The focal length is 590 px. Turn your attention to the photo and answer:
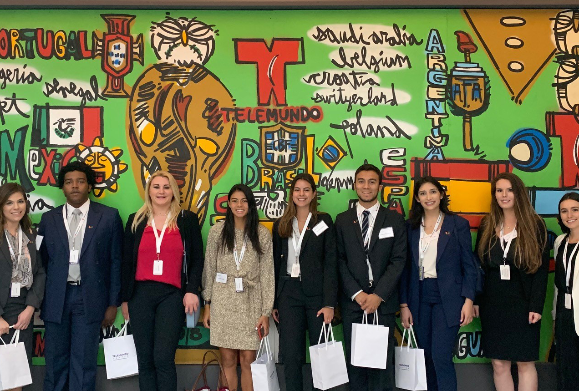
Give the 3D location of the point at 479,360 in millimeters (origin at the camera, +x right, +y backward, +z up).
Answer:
(1462, -4588, -1271)

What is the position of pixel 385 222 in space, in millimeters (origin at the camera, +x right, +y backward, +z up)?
(688, -4310, -198)

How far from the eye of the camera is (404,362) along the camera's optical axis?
4301mm

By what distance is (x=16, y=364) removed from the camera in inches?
152

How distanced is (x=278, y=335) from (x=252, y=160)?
1.38 m

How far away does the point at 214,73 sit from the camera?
15.7 feet

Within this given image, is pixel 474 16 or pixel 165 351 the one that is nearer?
pixel 165 351

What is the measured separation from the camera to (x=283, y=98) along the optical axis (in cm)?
478

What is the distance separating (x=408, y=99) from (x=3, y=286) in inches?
131

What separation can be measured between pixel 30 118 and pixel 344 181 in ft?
8.36

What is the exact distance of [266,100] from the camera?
4.77 metres

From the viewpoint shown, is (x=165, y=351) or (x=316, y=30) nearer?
(x=165, y=351)

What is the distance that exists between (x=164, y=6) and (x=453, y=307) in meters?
3.20

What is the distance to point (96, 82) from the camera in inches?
186

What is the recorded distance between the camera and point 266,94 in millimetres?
4772

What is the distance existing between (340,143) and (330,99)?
362mm

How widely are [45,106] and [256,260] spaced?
212 cm

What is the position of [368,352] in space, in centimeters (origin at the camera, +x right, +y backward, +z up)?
(54, -408, -108)

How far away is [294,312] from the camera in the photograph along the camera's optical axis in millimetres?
4246

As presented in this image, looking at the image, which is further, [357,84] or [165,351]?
[357,84]

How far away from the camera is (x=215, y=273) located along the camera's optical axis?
4295 mm
